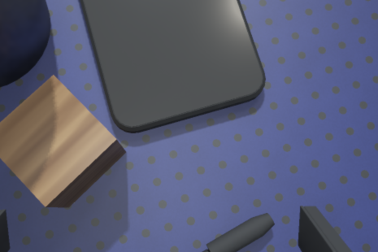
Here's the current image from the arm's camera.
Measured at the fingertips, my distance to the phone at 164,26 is 4.0 in.
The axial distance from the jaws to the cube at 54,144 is 1.2 in.
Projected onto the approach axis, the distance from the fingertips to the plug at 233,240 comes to 1.6 in.
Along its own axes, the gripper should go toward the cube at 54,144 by 1.5 in left and 0.7 in up.
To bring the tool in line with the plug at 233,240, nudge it right.
